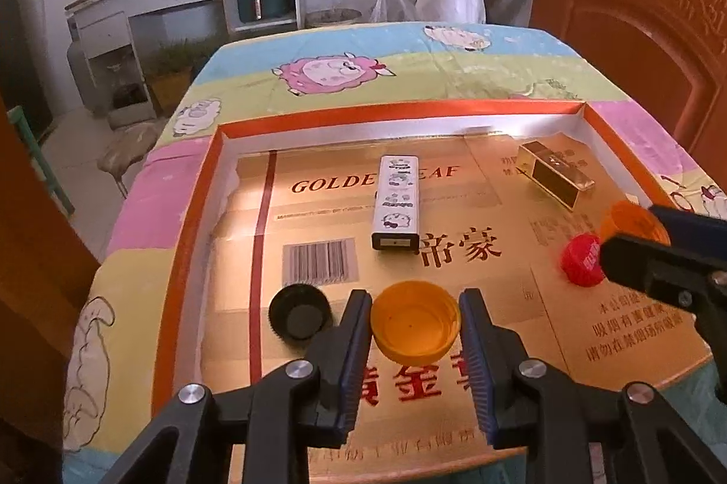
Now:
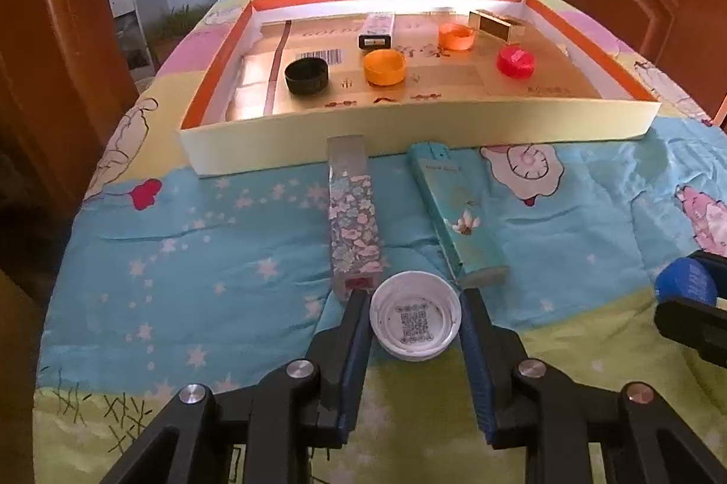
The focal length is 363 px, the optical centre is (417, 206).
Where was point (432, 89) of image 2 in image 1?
hidden
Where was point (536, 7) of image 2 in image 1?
[594, 122]
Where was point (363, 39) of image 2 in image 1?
[379, 238]
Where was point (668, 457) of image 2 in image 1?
on the gripper
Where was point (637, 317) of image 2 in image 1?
out of view
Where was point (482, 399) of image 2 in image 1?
on the gripper
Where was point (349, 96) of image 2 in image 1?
hidden
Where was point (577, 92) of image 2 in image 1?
hidden
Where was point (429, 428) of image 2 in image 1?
out of view
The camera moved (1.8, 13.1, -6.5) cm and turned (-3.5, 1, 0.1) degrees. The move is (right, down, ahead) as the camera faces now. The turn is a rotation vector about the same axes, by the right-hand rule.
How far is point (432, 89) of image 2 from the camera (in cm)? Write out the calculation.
In image 1: hidden, so can't triangulate
Depth by eye: about 23.5 cm
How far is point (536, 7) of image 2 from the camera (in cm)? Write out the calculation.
In image 1: (594, 122)
Lens distortion: too large to triangulate
Depth by eye: about 32.9 cm
